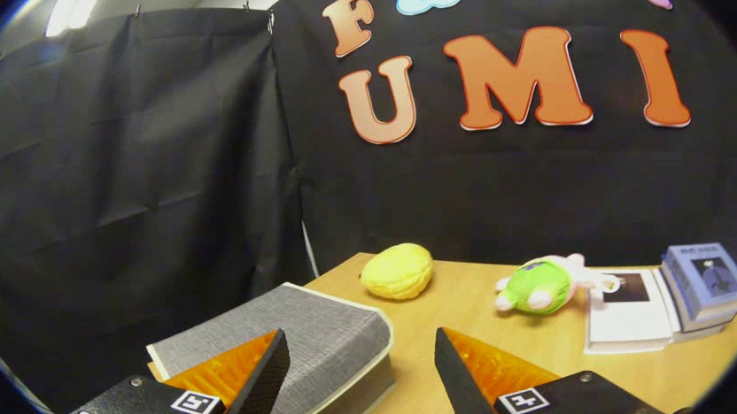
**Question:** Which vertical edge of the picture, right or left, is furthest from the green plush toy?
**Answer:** left

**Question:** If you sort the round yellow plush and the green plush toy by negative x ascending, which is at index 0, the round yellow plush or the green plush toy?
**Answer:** the green plush toy

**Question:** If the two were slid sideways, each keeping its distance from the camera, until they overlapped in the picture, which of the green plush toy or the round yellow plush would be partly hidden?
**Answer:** the round yellow plush

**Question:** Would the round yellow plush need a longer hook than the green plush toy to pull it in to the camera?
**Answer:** yes

